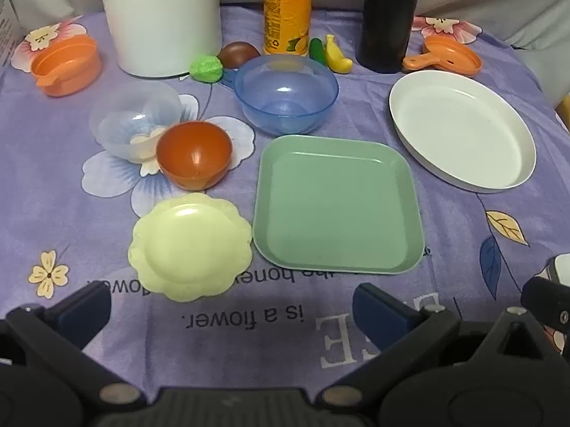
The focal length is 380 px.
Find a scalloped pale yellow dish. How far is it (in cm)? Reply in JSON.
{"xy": [190, 247], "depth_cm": 29.3}
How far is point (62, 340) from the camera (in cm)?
7.7
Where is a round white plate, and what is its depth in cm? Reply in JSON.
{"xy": [459, 129], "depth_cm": 36.7}
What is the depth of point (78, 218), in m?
0.320
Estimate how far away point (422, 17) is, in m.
0.482
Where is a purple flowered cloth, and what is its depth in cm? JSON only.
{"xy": [32, 177], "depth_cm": 35.1}
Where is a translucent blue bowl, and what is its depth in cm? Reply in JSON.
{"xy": [287, 95], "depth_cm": 40.8}
